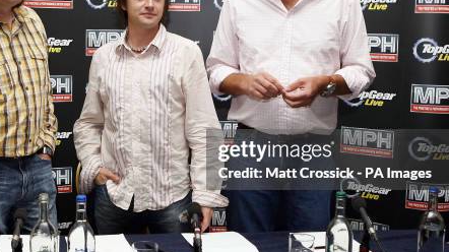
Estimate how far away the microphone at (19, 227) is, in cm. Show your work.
Edge pixels: (20, 208), (17, 241)
Real span across the line of sight ≈ 10.1 cm
Span in the image = sqrt((20 - 17)^2 + (241 - 208)^2) = 33 px
Focal length ≈ 550 px
Depth = focal length * real span / span in the image = 550 * 10.1 / 33 = 168.3 cm
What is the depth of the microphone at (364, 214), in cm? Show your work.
Edge pixels: (354, 194), (376, 239)
Real span across the line of sight ≈ 16.0 cm
Span in the image = sqrt((376 - 354)^2 + (239 - 194)^2) = 50 px
Depth = focal length * real span / span in the image = 550 * 16.0 / 50 = 176.0 cm
